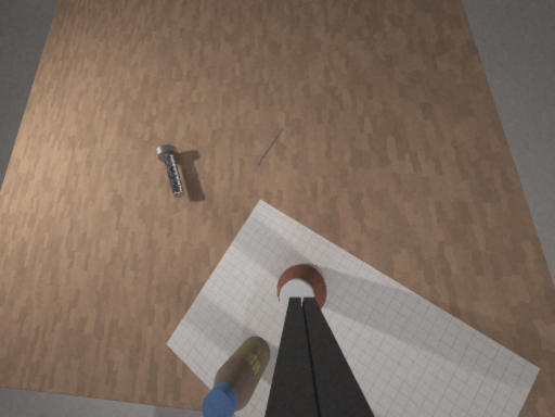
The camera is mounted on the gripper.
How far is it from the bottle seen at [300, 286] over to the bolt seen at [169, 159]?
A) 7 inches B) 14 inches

B

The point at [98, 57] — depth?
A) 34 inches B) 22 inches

B

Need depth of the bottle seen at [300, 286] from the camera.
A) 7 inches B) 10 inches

A

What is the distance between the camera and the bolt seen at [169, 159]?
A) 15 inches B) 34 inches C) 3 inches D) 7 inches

A

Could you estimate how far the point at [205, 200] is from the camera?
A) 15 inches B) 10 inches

A

